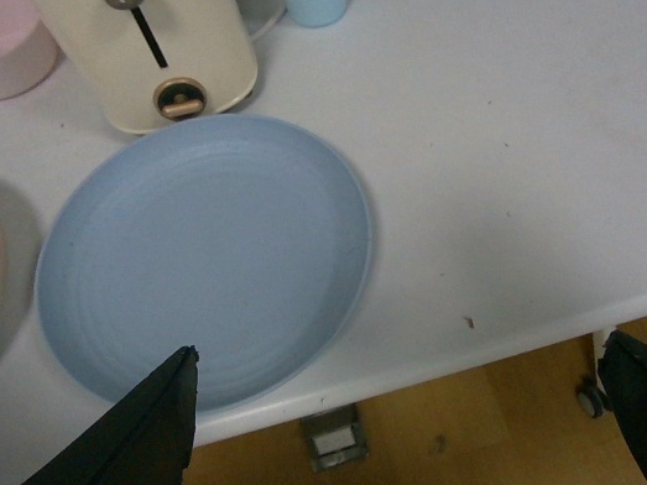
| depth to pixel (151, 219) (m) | 0.37 |
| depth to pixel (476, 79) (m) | 0.42 |
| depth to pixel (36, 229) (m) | 0.38 |
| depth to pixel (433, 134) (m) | 0.39 |
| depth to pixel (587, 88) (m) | 0.40 |
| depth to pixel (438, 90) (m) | 0.41 |
